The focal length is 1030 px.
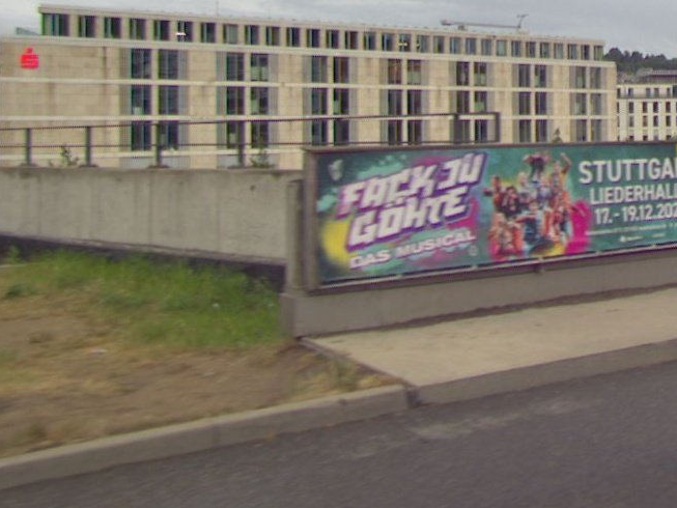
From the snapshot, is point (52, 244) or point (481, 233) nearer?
point (481, 233)

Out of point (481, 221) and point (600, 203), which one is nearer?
point (481, 221)

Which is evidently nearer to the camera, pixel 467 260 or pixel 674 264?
pixel 467 260

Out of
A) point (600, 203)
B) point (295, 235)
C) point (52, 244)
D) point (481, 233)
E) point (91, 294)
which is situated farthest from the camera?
point (52, 244)

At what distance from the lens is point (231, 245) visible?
10.2 metres

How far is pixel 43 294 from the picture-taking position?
32.1 ft

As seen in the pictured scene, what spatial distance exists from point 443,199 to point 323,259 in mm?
990

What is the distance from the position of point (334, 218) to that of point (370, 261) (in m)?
0.38

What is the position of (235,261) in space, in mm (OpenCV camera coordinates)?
(-841, 52, 9399)

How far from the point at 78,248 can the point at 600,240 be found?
247 inches

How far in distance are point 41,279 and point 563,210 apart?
512 centimetres

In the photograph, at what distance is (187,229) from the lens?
11.0 m

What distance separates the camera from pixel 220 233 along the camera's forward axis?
10556 millimetres

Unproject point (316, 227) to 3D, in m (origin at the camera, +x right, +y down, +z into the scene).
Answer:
(-0.12, -0.16, 6.86)

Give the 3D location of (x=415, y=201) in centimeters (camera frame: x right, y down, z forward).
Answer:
(52, -33, 718)

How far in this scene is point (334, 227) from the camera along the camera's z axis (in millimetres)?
6911

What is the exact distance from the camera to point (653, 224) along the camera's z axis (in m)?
8.18

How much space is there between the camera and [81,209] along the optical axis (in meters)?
12.6

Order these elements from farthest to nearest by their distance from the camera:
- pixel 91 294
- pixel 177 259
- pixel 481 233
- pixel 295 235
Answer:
pixel 177 259, pixel 91 294, pixel 481 233, pixel 295 235

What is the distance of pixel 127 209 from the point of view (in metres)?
11.8

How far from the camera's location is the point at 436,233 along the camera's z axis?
7296 mm

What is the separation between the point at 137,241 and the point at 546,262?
528 centimetres

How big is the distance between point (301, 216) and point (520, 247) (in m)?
1.68
